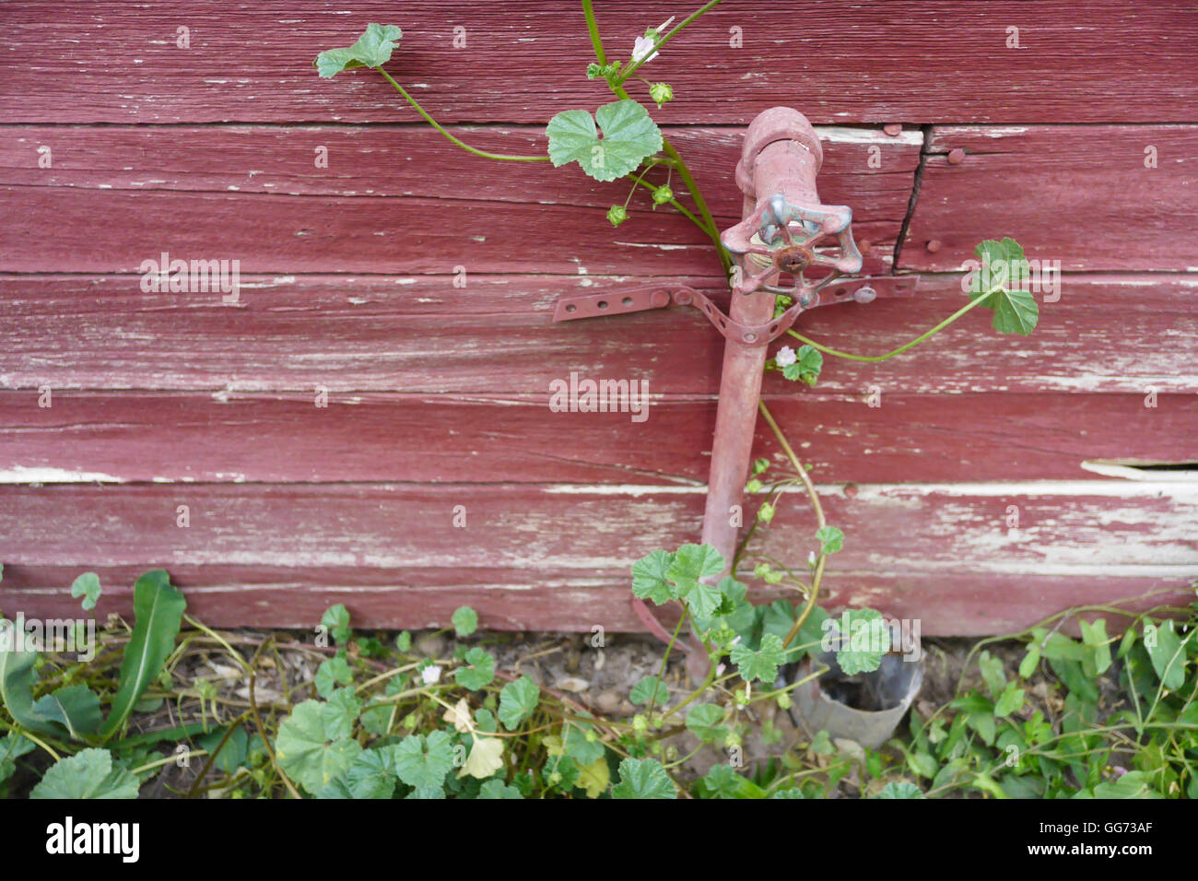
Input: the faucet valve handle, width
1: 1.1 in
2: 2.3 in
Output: 2
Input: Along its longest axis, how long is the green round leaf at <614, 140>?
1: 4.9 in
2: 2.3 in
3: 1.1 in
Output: 2
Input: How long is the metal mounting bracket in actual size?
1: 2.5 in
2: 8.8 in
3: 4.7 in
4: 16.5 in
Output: 2
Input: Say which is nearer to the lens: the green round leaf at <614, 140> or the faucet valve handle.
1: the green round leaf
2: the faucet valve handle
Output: 2
